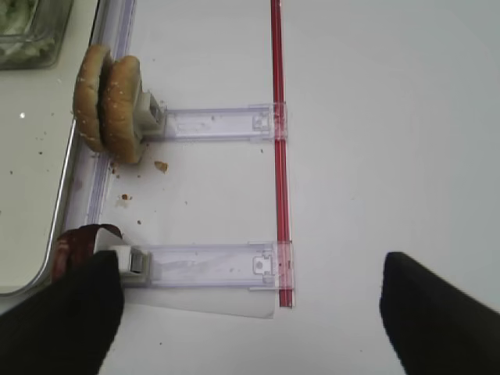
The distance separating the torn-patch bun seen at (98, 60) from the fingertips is 23.7 centimetres.
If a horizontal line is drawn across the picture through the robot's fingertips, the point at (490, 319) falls below it.
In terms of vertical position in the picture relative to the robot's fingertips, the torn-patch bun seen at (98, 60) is further up.
